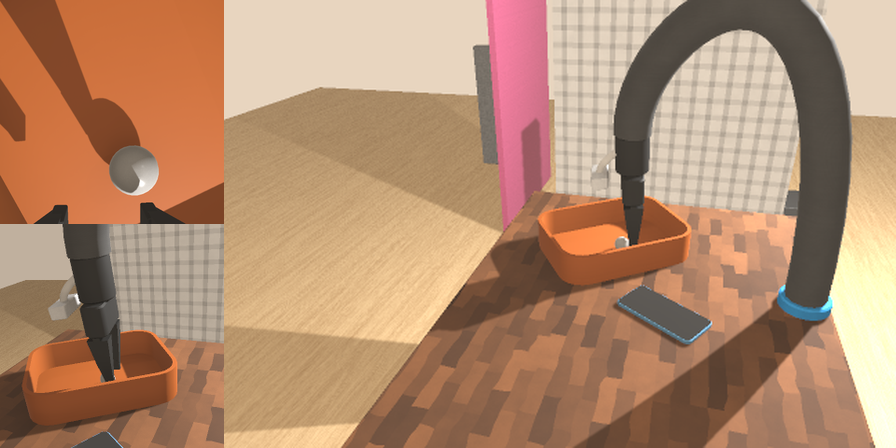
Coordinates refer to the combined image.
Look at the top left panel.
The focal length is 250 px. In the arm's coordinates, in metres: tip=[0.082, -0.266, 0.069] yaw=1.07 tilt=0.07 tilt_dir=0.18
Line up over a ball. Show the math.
Ball: pixel (133, 170)
Going straight down, the gripper lands at: (99, 192)
Offset right in the picture ≈ 0.018 m
Offset up in the picture ≈ 0.025 m
Picture right, in the arm's axes = (cos(yaw), sin(yaw)) = (cos(1.07), sin(1.07)) = (0.480, 0.877)
Picture up, in the arm's axes = (-sin(yaw), cos(yaw)) = (-0.877, 0.480)
Move = offset right × picture right + offset up × picture up = 0.018 × (0.480, 0.877) + 0.025 × (-0.877, 0.480) = (-0.013, 0.028) m
New position = tip + move = (0.082, -0.266) + (-0.013, 0.028) = (0.069, -0.238) m
Distance to move = √((-0.013)² + 0.028²) = 0.031 m
Lined up already (within 0.02 m)? 0.031 ≥ 0.02, so no
